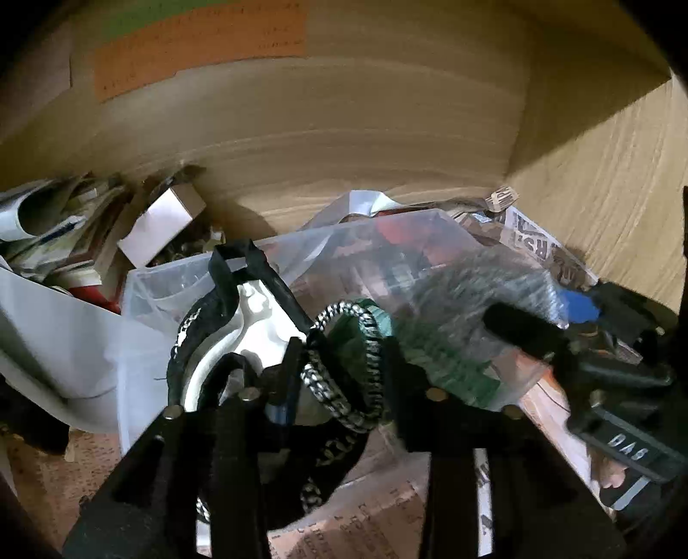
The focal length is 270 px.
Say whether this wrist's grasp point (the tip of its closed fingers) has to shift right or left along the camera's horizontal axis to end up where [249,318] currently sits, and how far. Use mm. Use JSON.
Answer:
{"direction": "left", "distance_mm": 49}

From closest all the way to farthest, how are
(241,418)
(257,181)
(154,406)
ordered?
1. (241,418)
2. (154,406)
3. (257,181)

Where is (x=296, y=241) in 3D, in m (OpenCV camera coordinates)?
(-0.032, -0.025, 0.174)

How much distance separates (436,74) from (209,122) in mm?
238

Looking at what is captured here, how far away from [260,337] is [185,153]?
0.640ft

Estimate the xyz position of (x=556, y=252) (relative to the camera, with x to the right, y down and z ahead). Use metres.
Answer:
(0.300, -0.036, 0.283)

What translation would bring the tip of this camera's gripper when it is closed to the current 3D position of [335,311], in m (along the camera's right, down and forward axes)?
(-0.004, -0.017, 0.008)

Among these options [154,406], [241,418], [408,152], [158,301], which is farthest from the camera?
[408,152]

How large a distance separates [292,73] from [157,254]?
0.647 feet

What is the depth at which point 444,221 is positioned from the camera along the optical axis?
0.212 meters

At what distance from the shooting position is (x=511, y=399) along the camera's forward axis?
0.102 m

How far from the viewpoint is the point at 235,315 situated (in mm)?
127

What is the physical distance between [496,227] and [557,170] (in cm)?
13.4

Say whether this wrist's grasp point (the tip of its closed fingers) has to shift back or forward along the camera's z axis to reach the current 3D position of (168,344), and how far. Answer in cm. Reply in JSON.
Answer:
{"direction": "forward", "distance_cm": 2.8}

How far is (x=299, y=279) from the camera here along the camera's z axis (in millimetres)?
239

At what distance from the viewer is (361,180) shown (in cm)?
28.9

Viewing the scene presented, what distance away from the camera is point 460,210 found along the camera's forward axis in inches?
14.14

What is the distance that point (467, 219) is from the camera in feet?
1.203

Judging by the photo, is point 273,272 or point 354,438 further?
point 273,272

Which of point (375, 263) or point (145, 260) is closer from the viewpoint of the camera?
point (145, 260)

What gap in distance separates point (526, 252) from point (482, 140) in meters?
0.164

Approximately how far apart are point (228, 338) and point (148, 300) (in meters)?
0.079

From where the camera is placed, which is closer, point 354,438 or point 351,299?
point 354,438

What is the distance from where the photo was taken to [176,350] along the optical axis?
0.109 m

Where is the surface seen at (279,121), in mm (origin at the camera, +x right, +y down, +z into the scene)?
(-61, -146, 211)

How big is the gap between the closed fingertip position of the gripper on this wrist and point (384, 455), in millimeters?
84

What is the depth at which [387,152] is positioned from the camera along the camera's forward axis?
27.0cm
